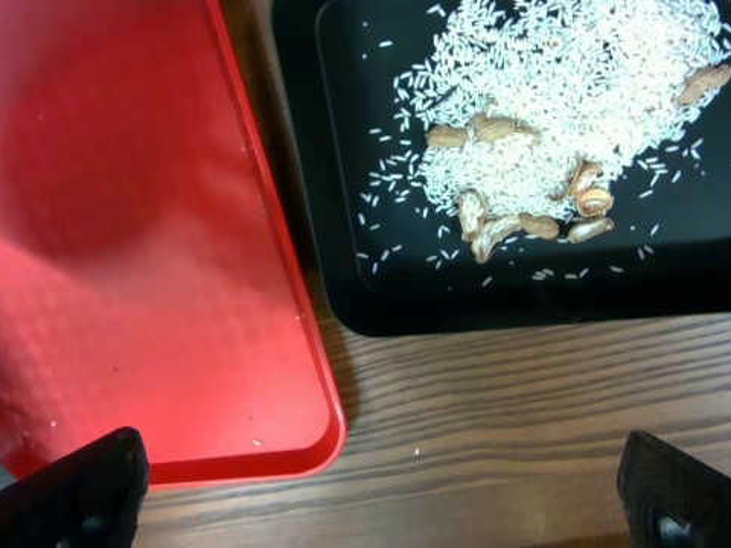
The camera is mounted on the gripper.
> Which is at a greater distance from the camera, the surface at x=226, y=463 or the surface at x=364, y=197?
the surface at x=226, y=463
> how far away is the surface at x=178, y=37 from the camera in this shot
275 millimetres
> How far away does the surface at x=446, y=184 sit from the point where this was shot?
272 millimetres
